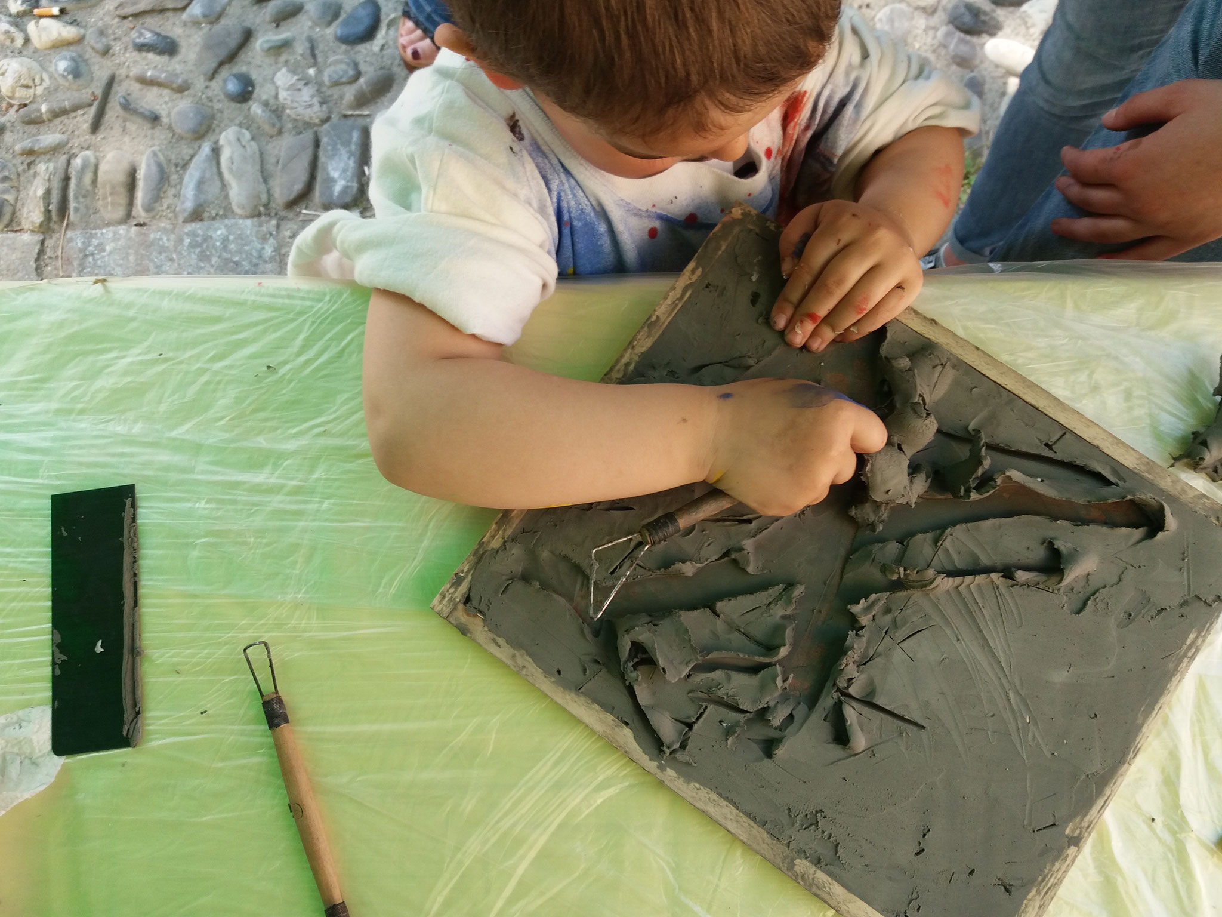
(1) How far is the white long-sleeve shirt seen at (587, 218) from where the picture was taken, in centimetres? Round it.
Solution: Maybe 44 centimetres.
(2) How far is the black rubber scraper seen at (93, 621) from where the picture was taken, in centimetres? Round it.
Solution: Maybe 44 centimetres.
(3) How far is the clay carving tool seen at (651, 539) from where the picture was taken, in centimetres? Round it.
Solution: Maybe 40 centimetres.
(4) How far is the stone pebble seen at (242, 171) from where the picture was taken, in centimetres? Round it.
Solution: Maybe 69 centimetres.
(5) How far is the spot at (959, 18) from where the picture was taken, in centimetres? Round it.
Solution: Maybe 72 centimetres.
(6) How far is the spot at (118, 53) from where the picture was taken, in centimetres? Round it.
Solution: Maybe 72 centimetres.
